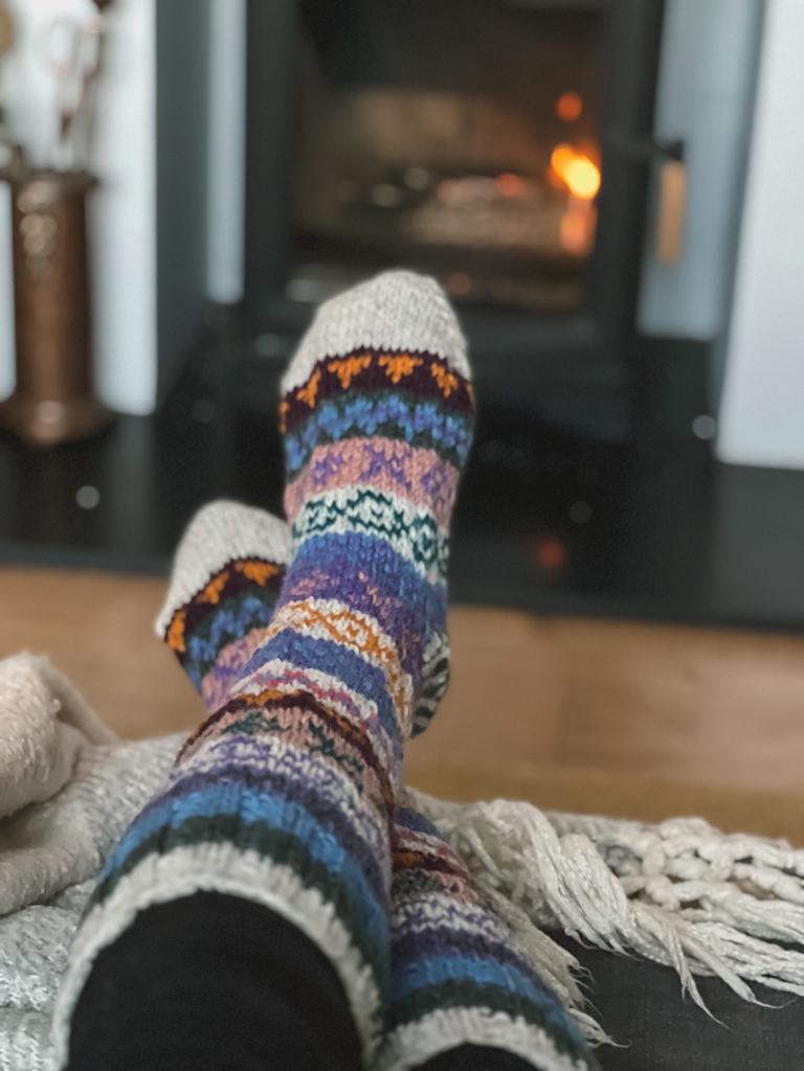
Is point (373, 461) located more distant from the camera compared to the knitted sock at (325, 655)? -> Yes.
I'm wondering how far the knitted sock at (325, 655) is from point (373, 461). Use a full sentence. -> The distance of point (373, 461) from the knitted sock at (325, 655) is about 23.3 cm.
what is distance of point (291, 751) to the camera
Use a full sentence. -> Point (291, 751) sits 87.5 cm from the camera.
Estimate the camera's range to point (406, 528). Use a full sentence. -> The estimated depth of point (406, 528) from the camera is 114.9 cm.
